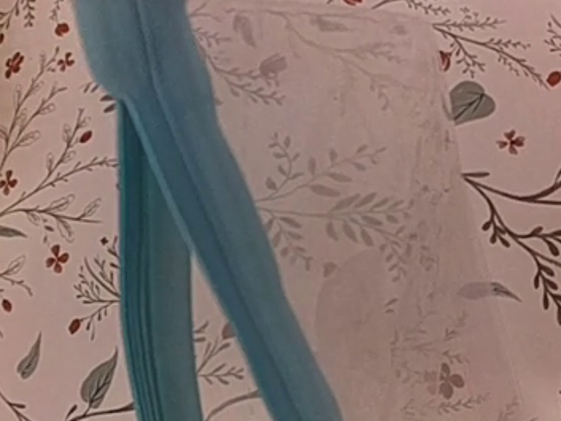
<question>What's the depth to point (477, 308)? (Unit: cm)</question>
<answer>19.9 cm</answer>
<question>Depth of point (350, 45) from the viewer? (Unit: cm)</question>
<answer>24.3 cm</answer>
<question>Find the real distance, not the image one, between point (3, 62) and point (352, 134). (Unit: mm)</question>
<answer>232 mm</answer>
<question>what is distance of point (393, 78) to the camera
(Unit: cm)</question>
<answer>23.2 cm</answer>
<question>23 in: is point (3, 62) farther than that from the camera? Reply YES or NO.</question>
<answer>NO</answer>
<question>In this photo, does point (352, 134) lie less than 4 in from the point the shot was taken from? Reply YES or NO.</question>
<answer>NO</answer>
